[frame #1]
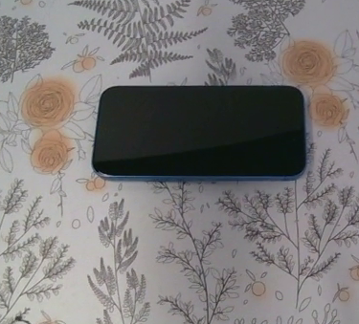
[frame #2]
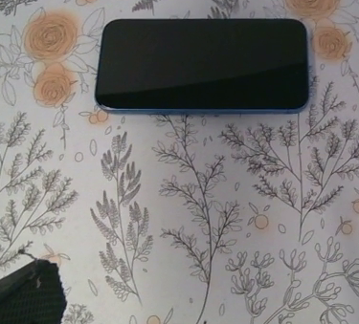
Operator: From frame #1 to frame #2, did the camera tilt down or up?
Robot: down
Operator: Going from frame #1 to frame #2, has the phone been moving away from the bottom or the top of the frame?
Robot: the bottom
